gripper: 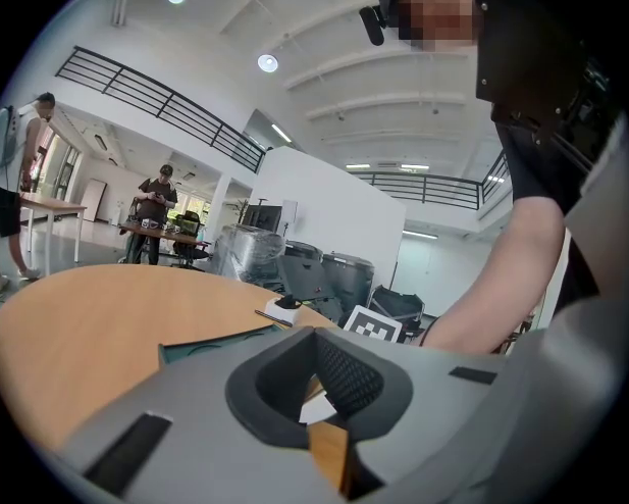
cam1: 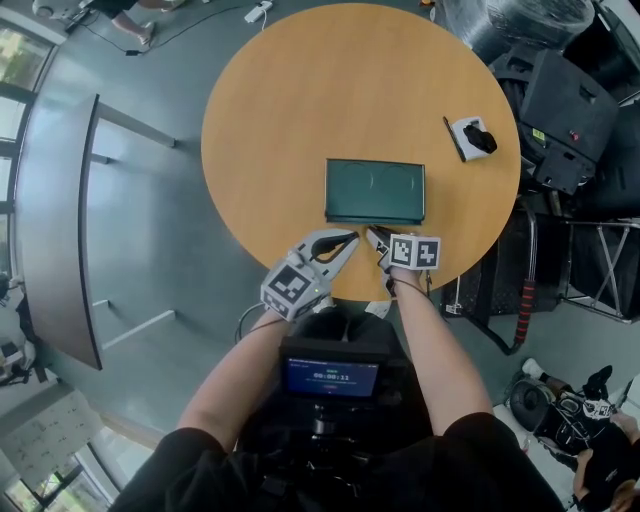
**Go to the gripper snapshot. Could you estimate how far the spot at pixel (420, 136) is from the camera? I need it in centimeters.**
The camera is 513 centimetres from the spot at pixel (420, 136).

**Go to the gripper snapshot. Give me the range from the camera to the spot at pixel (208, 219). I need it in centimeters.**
The camera is 411 centimetres from the spot at pixel (208, 219).

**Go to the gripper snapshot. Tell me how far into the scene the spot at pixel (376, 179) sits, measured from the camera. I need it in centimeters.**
The depth is 504 centimetres.

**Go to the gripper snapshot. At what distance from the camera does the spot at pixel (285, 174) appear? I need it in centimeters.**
Somewhere near 436 centimetres.

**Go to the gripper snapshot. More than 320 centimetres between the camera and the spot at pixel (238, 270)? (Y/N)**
N

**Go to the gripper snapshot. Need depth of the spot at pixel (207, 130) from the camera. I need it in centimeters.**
Close to 343 centimetres.

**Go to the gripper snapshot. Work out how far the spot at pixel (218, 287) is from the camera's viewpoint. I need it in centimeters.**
It's about 78 centimetres away.

